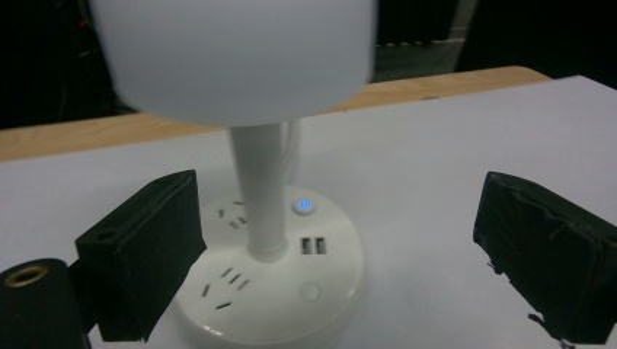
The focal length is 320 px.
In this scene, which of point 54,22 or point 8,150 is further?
point 54,22

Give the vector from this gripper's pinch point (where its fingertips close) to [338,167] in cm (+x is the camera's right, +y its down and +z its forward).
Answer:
(1.8, -1.4, 18.5)

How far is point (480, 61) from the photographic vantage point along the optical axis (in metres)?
1.101

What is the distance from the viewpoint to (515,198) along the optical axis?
0.078m

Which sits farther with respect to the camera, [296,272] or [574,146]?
[574,146]

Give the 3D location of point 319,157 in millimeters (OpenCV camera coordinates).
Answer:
(10, -17, 309)

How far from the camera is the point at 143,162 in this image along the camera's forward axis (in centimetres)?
29.7

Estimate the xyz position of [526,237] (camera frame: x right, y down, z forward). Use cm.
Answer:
(5.2, 1.5, 7.5)

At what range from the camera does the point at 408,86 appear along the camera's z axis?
46.4 cm

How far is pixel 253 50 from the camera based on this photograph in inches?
3.13

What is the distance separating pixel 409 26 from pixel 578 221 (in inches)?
78.19

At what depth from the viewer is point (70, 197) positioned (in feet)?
0.849

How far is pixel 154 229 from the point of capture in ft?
0.234

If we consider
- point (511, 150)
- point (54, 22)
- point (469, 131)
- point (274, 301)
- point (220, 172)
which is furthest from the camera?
point (54, 22)

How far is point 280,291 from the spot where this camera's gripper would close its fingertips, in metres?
0.084

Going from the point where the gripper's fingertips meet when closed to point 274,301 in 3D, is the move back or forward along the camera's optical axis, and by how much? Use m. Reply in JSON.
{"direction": "forward", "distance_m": 0.054}

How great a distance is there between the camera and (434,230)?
24.5cm

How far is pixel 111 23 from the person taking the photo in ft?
0.264

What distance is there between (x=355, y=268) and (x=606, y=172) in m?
0.294

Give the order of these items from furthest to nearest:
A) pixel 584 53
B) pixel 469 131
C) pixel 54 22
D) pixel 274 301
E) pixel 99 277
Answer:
pixel 54 22, pixel 584 53, pixel 469 131, pixel 274 301, pixel 99 277

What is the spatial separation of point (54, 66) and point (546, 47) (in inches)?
62.75

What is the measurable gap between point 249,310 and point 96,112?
142.9cm

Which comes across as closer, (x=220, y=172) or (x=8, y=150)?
(x=220, y=172)

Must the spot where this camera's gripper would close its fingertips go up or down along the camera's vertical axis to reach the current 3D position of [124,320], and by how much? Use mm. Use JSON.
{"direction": "down", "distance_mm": 23}

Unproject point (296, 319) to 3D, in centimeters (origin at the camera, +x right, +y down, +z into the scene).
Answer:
(-0.6, 7.4, 16.1)

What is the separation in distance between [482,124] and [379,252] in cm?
23.4

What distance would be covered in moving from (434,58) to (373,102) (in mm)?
1704
